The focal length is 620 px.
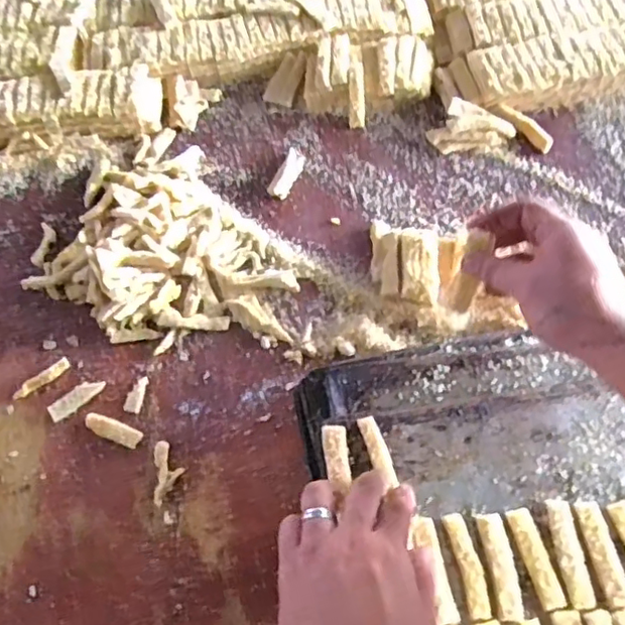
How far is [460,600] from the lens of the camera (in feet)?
1.532

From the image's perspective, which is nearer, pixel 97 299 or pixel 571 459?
pixel 571 459

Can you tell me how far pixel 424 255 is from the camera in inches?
23.61

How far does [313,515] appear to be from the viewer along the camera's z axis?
0.427 metres

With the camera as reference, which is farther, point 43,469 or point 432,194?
point 432,194

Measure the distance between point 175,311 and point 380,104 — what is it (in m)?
0.347

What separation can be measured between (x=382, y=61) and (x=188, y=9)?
25.7 centimetres

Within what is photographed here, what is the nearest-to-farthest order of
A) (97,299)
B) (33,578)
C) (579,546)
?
(579,546) < (33,578) < (97,299)

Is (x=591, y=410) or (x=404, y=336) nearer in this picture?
(x=591, y=410)

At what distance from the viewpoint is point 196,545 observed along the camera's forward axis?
0.531 meters

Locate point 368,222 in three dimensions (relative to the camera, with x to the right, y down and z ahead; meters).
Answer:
(0.060, -0.096, 0.665)

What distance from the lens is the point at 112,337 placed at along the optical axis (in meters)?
0.615

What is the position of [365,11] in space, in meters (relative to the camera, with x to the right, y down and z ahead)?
(0.064, -0.365, 0.756)

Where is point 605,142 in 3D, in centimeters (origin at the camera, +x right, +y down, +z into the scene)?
(32.7, -19.0, 69.6)

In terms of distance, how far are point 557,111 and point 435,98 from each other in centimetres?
14.1

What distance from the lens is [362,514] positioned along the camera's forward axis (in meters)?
0.424

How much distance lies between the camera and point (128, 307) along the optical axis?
615 millimetres

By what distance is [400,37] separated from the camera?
2.442 ft

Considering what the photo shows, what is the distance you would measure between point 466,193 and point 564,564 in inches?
14.98

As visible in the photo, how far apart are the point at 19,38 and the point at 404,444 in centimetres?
67.6

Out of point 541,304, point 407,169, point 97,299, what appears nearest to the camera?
point 541,304

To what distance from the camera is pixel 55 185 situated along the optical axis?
0.719 meters

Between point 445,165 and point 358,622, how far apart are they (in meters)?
0.491
